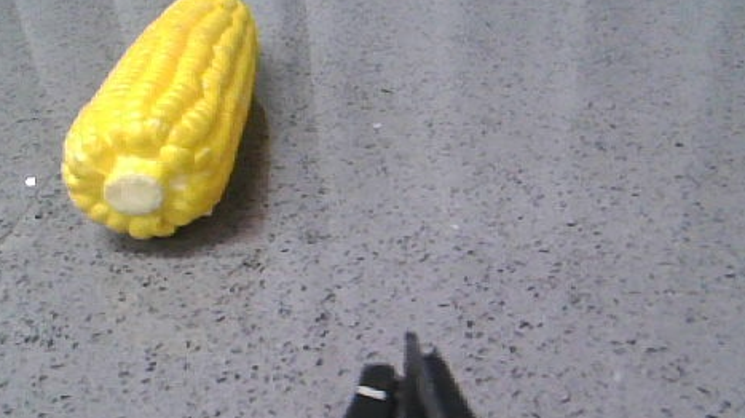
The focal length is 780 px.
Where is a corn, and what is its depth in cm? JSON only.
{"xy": [168, 110], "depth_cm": 23.4}
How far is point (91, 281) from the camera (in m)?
0.24
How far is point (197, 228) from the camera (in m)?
0.26
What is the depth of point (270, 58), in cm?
38.9
